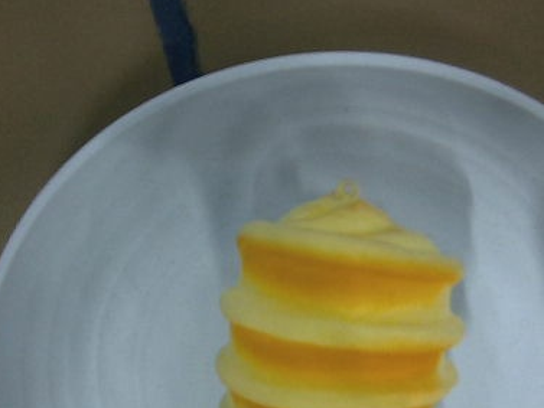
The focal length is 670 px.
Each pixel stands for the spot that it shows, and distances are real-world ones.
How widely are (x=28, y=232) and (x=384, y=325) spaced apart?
9.4cm

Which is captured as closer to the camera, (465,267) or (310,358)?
(310,358)

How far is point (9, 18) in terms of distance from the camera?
188 mm

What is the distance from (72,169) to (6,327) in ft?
0.17

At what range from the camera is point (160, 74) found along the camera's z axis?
0.19 meters

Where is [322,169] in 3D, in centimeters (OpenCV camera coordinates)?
(1.4, -1.0, 19.0)

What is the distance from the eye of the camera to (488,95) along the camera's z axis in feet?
0.53

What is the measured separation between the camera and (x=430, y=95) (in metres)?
0.17

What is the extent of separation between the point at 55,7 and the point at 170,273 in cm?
8.1

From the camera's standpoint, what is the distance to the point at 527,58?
0.610 feet

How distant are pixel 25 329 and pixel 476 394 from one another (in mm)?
138

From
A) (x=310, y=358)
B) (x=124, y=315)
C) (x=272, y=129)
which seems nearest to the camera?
(x=310, y=358)

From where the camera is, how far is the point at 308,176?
19.1 cm

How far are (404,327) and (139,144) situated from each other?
82mm

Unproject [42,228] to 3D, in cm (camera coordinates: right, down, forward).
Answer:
(-6.0, 0.7, 17.6)

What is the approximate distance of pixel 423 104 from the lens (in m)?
0.17

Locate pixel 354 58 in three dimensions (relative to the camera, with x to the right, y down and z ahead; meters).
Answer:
(0.020, -0.035, 0.162)

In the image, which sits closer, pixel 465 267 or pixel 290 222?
pixel 290 222

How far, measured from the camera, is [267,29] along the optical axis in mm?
186

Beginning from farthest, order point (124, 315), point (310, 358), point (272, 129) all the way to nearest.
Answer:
point (124, 315) > point (272, 129) > point (310, 358)

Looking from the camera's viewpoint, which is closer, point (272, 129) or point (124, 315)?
point (272, 129)

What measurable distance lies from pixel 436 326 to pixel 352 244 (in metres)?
0.03

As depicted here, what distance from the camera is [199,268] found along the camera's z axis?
0.20m
